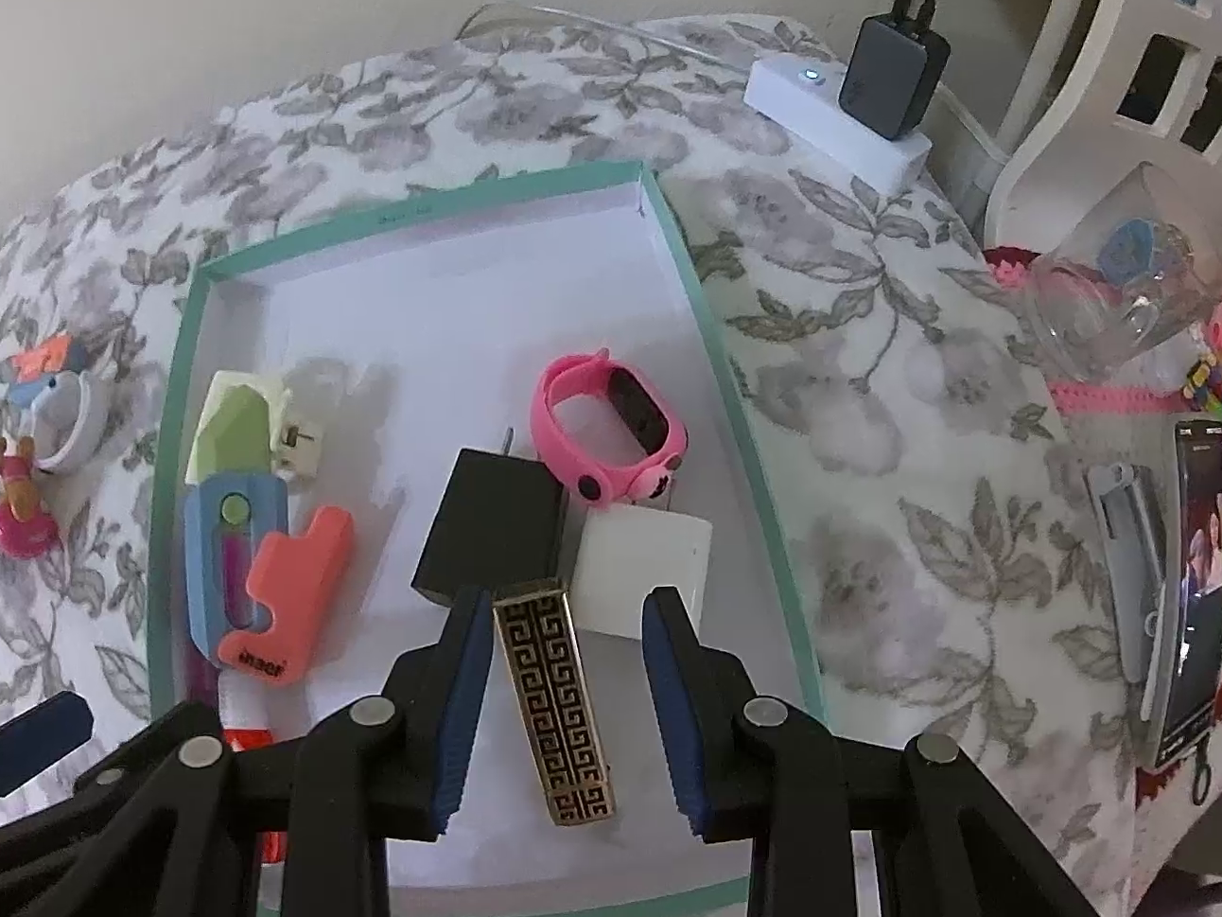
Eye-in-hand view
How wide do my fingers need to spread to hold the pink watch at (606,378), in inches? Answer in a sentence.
The width across the pink watch at (606,378) works out to 2.3 inches.
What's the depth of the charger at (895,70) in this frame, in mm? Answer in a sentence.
Measured from the camera, the charger at (895,70) is 217 millimeters away.
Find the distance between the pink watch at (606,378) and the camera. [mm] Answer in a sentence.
The pink watch at (606,378) has a depth from the camera of 216 millimeters.
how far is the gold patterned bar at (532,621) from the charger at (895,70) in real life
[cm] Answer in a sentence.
From the charger at (895,70) to the gold patterned bar at (532,621) it is 30.8 centimeters.
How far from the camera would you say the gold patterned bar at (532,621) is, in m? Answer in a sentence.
The camera is separated from the gold patterned bar at (532,621) by 0.152 meters.
